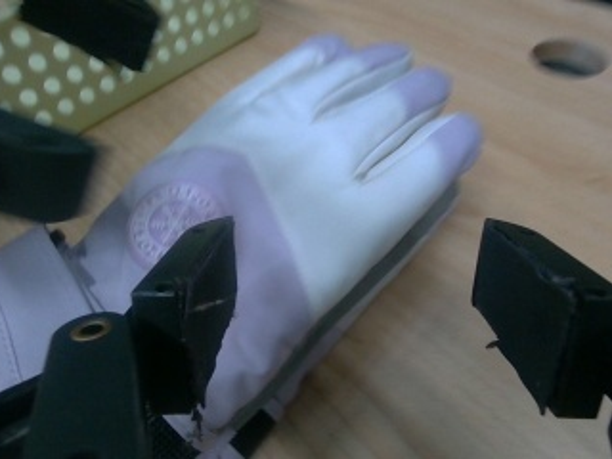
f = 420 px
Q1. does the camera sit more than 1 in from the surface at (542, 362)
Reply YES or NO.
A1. YES.

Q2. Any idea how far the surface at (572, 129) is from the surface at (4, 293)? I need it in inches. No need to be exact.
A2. 12 in

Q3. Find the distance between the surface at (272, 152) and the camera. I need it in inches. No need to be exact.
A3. 6 in.

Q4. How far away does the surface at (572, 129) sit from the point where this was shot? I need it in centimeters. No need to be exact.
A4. Close to 25 cm.

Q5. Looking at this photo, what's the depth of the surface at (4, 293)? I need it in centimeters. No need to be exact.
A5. I'd say 13 cm.

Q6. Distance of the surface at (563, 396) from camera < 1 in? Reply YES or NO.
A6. NO.

